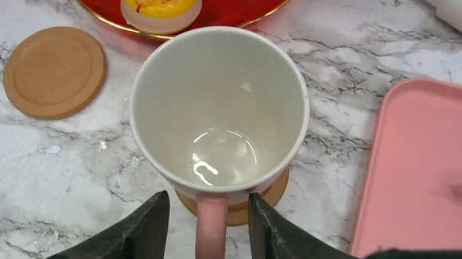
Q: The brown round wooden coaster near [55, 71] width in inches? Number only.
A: 4
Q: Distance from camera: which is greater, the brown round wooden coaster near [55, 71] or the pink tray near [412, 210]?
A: brown round wooden coaster
